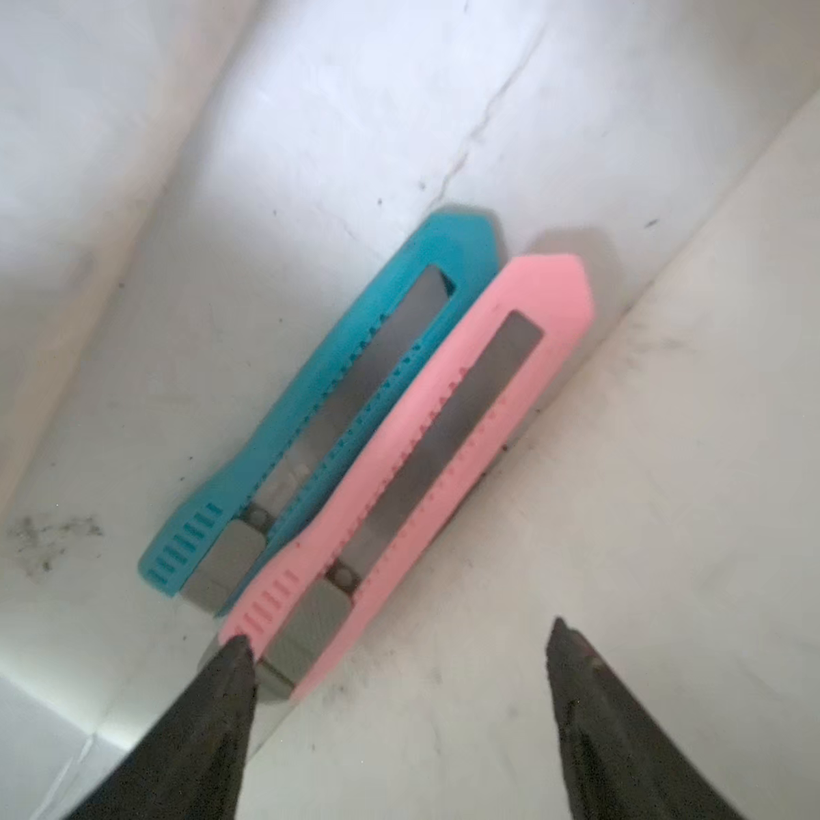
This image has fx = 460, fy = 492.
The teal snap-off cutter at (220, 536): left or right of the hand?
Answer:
Left for the teal snap-off cutter at (220, 536).
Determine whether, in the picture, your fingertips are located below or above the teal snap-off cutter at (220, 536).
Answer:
In the picture, the fingertips are below the teal snap-off cutter at (220, 536).
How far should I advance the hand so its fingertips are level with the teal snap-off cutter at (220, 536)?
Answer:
I'd say 0.051 m.
